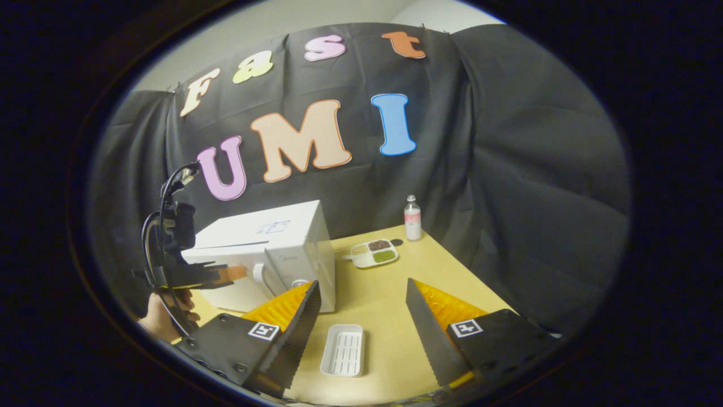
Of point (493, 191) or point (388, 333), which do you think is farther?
point (493, 191)

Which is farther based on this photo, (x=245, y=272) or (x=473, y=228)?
(x=473, y=228)

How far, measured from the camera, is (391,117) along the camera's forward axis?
64.5 centimetres

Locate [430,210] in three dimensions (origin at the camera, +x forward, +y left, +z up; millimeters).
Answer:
(813, -325, -9)

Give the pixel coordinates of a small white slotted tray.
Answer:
[343, 351]

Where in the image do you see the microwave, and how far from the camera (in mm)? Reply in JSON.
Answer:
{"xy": [282, 249], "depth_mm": 295}

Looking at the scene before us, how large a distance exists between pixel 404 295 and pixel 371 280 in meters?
0.118

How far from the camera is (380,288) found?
1.482ft

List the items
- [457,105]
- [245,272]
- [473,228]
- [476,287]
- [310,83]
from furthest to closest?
[473,228]
[457,105]
[310,83]
[476,287]
[245,272]

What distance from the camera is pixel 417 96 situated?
0.621 meters

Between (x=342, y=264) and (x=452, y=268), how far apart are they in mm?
361

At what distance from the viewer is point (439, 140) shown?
690mm

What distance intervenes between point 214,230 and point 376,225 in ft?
2.147

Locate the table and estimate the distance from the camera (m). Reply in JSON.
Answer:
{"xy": [384, 299], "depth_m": 0.405}

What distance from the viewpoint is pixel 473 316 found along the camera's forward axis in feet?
0.236

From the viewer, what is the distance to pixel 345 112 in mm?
619

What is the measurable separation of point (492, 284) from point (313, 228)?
3.192 ft

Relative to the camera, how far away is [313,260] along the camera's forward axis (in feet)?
1.084

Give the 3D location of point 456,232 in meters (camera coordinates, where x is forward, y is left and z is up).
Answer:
(0.862, -0.504, -0.143)

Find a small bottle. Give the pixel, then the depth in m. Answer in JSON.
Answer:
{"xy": [412, 217], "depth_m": 0.629}

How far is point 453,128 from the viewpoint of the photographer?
68.1 cm
